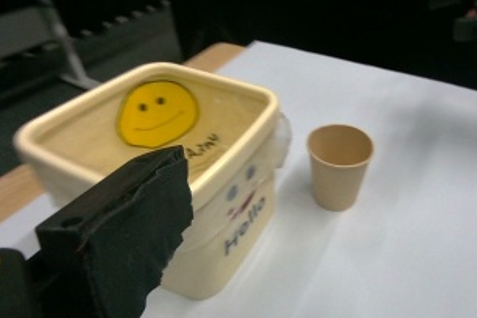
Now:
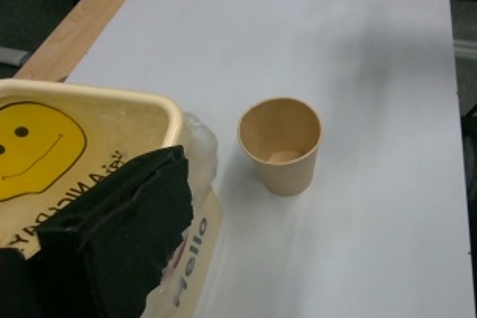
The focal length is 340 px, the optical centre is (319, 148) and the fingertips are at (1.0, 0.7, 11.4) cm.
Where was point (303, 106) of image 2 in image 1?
[362, 134]
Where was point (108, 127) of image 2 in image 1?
[217, 110]
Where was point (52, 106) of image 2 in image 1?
[185, 87]
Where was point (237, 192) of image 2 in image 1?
[289, 198]
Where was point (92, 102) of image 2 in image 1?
[216, 86]
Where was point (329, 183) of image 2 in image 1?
[369, 207]
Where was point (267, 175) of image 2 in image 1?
[320, 180]
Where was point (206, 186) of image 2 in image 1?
[272, 170]
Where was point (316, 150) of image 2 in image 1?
[366, 165]
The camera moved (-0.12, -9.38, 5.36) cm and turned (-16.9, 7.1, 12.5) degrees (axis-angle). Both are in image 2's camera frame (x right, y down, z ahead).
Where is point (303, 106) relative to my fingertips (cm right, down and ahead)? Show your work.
Match in image 1: (362, 134)
Lens distortion: small
With the camera's turn undone = (362, 134) rotated by (16.9, -7.1, -12.5) degrees = (305, 25)
Shift in y = 25 - 106 = -81 px
Pixels from centre = 25 - 148 = -123 px
Depth = (focal length · move down - pixels from centre · move ahead) / shift = (340 · (-9.38) - (-123) · 5.36) / (-81) = (-3189.2 - (-659.28)) / (-81) = -2529.92 / (-81) = 31.2 cm
Right of the camera = (x - centre x) · depth / focal length = (303 - 319) · 31.2 / 340 = -1.5 cm
Down from the camera = (y - centre y) · depth / focal length = (106 - 148) · 31.2 / 340 = -3.9 cm
From the fingertips = (right, down, depth) - fingertips = (-1.5, -3.9, 31.2) - (1.0, 0.7, 11.4) = (-2.5, -4.6, 19.8) cm
Would the fingertips close on that exact spot? no
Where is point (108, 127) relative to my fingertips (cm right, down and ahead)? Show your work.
Match in image 1: (217, 110)
Lens distortion: small
With the camera's turn undone = (217, 110) rotated by (16.9, -7.1, -12.5) degrees = (141, 30)
Shift in y = 30 - 127 = -97 px
Pixels from centre = 30 - 148 = -118 px
Depth = (focal length · move down - pixels from centre · move ahead) / shift = (340 · (-9.38) - (-118) · 5.36) / (-97) = (-3189.2 - (-632.48)) / (-97) = -2556.72 / (-97) = 26.4 cm
Right of the camera ≈ -16.6 cm
Down from the camera ≈ -1.7 cm
From the fingertips = (right, down, depth) - fingertips = (-16.6, -1.7, 26.4) - (1.0, 0.7, 11.4) = (-17.6, -2.4, 15.0) cm
Would the fingertips close on that exact spot? no
